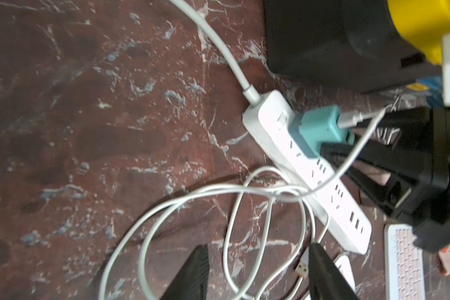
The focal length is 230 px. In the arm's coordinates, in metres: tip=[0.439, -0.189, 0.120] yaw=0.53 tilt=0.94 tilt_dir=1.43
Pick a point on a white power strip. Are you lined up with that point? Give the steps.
White power strip: at (268, 118)
Spot straight below the gripper: (170, 220)
Offset right in the image ≈ 0.074 m
Offset up in the image ≈ 0.078 m
Image right, in the arm's axes = (cos(yaw), sin(yaw)) = (cos(0.53), sin(0.53)) = (0.863, 0.506)
Image up, in the arm's axes = (-sin(yaw), cos(yaw)) = (-0.506, 0.863)
Move = offset right · image right + offset up · image up = 0.074 · (0.863, 0.506) + 0.078 · (-0.506, 0.863) = (0.024, 0.105) m
Target = tip + move = (0.439, -0.189) + (0.024, 0.105) = (0.463, -0.084) m
Length of the move = √(0.024² + 0.105²) = 0.108 m
Lined up (within 0.02 m)? 0.108 ≥ 0.02, so no
